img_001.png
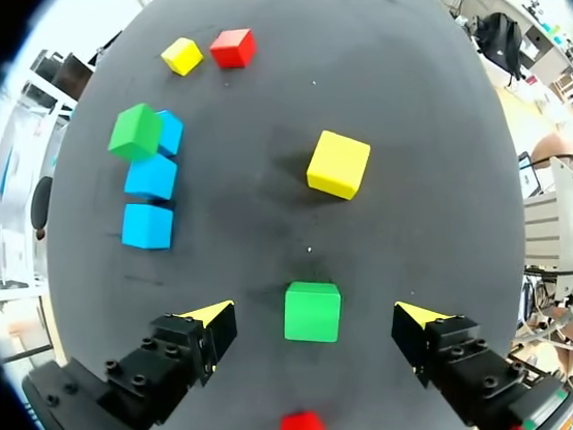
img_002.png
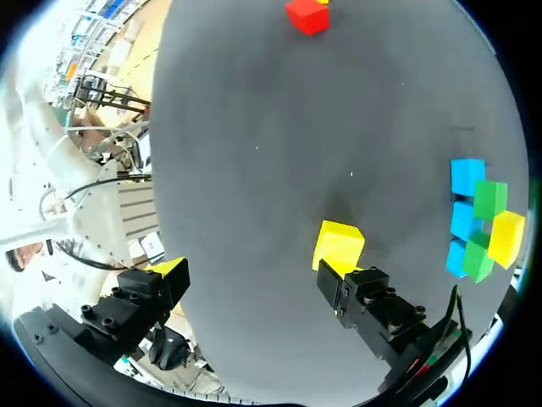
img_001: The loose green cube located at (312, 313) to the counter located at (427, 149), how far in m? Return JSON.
{"value_m": 0.149}
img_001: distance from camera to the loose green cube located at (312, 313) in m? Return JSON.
{"value_m": 0.110}
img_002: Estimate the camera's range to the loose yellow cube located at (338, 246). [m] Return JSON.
{"value_m": 0.105}
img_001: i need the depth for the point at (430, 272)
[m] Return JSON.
{"value_m": 0.130}
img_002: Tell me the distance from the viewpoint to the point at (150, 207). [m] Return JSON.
{"value_m": 0.468}
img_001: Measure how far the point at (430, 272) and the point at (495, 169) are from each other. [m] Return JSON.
{"value_m": 0.126}
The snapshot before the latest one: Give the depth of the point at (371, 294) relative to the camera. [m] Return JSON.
{"value_m": 0.135}
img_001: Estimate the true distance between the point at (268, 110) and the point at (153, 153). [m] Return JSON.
{"value_m": 0.095}
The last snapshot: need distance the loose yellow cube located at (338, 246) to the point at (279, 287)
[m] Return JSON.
{"value_m": 0.082}
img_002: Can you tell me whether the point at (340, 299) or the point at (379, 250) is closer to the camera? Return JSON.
{"value": "point at (340, 299)"}
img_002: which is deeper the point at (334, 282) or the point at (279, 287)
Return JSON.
{"value": "point at (279, 287)"}
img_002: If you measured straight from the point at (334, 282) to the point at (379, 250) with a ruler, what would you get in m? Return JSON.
{"value_m": 0.078}
